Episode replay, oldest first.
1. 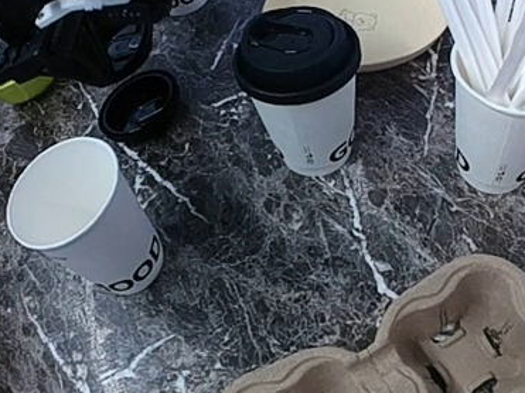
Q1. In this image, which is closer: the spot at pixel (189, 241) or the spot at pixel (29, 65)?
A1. the spot at pixel (29, 65)

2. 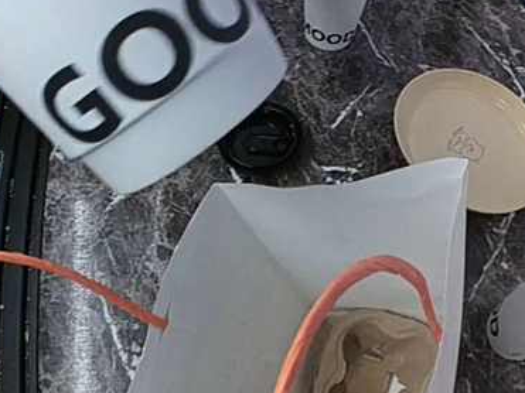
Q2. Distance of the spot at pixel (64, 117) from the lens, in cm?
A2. 10.0 cm

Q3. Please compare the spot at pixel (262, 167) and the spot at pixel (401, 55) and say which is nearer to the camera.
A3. the spot at pixel (262, 167)

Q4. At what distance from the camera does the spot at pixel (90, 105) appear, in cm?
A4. 9.7 cm

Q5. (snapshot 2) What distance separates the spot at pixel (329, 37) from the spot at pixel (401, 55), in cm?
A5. 10.4 cm

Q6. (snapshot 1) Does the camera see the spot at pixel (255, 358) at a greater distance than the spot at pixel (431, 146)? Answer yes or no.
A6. no

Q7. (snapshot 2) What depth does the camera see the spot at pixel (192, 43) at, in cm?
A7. 9.8 cm

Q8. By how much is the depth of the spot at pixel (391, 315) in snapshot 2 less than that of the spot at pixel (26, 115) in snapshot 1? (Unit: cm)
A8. 11.6 cm

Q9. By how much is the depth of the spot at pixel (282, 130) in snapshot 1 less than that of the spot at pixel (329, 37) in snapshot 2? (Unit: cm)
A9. 23.1 cm

